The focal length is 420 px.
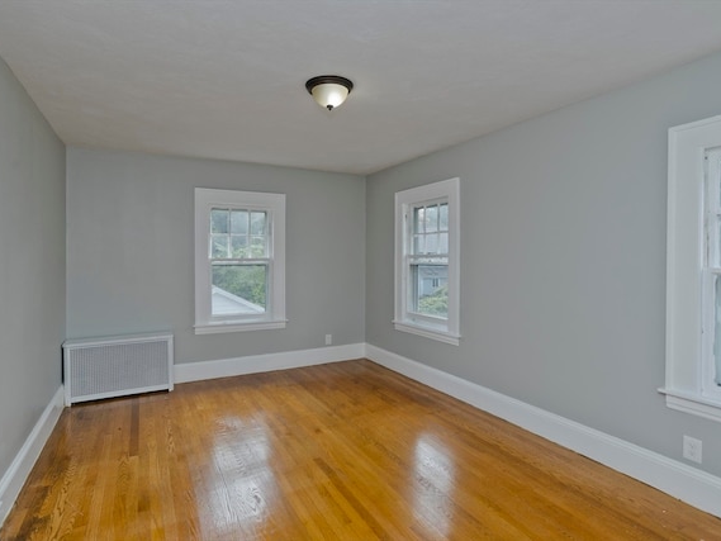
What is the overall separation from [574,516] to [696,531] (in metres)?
0.56

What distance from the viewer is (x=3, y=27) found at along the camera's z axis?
77.2 inches

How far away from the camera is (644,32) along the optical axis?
2.11 meters

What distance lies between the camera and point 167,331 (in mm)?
4473

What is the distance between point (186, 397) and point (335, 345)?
200cm

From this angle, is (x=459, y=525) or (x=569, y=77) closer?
(x=459, y=525)

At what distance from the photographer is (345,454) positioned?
9.71ft

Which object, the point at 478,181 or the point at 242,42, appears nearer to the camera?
the point at 242,42

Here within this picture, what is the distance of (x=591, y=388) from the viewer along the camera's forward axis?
117 inches

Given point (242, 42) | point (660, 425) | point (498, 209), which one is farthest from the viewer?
point (498, 209)

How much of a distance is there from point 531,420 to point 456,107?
2.50m

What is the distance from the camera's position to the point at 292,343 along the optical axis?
522cm

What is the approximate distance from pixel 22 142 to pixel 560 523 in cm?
387

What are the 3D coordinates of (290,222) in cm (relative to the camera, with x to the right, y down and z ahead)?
(-87, -60, 515)

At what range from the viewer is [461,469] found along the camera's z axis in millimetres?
2769

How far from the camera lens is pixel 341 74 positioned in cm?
253

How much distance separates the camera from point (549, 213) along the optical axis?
326cm

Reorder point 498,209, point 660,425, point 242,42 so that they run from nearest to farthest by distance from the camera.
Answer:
point 242,42 < point 660,425 < point 498,209

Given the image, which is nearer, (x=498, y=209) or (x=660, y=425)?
(x=660, y=425)

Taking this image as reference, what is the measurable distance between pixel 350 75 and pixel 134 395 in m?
3.67

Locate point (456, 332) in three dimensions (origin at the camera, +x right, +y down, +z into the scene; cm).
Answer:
(94, 61, 413)

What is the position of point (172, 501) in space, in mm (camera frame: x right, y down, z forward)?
(-1081, 1327, 2368)

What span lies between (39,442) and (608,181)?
4.36m
